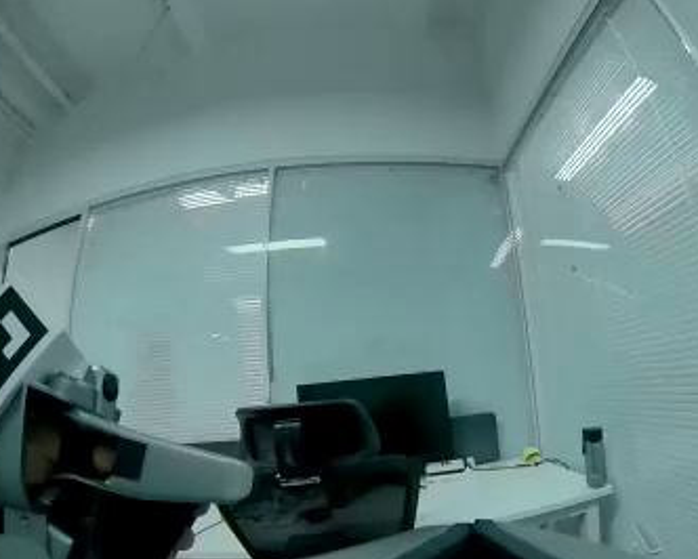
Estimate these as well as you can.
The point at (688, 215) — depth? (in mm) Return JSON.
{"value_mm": 474}

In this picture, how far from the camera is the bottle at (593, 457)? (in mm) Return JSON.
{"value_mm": 661}

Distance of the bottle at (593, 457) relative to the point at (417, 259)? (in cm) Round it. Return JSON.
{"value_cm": 116}

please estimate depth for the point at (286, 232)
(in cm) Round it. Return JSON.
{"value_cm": 167}

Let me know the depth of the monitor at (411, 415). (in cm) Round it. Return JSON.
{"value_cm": 119}

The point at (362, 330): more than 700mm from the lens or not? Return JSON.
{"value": true}

